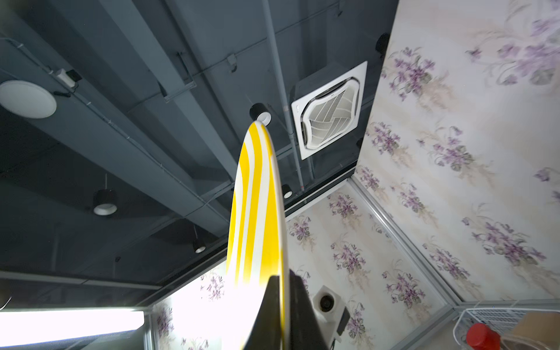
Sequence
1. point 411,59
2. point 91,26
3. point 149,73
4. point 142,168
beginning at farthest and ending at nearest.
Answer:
point 142,168 → point 149,73 → point 91,26 → point 411,59

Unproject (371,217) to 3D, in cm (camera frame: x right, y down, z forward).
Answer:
(38.7, 17.5, 85.1)

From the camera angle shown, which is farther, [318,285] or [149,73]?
[149,73]

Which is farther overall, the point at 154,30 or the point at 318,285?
the point at 154,30

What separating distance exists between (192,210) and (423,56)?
9.300 ft

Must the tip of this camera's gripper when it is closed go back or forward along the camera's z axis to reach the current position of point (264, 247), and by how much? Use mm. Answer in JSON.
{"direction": "forward", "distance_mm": 38}

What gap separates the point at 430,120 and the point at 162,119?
2.406 meters

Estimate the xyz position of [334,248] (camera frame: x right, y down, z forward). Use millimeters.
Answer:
(219, 293, 823)

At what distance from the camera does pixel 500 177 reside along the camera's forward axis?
38.8 cm

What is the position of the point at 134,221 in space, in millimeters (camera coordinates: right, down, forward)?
(-2089, 624, 2770)

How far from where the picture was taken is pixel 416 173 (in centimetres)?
57.5

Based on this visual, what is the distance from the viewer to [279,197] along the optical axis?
10.1 centimetres

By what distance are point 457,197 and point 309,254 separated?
1.758ft

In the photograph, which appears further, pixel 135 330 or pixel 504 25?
pixel 135 330

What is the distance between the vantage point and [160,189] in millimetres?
2213

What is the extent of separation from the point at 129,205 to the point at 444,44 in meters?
3.323

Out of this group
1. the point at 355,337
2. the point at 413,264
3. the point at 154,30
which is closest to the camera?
the point at 355,337

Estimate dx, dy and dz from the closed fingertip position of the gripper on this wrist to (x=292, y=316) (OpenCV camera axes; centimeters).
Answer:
(0.3, -0.4, -2.6)

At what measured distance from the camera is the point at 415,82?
0.451 metres

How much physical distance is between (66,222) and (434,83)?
3.631 m

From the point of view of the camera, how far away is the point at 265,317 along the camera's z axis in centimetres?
6.8

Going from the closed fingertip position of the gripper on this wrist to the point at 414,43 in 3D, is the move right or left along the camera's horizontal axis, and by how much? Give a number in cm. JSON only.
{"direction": "right", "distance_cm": 27.9}

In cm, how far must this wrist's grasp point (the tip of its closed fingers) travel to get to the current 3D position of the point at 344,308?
20.3

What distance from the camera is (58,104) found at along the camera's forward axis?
132.4 cm

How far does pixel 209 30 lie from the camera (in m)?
1.844

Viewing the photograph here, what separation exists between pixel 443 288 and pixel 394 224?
0.236m

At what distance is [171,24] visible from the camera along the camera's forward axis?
169.5 cm
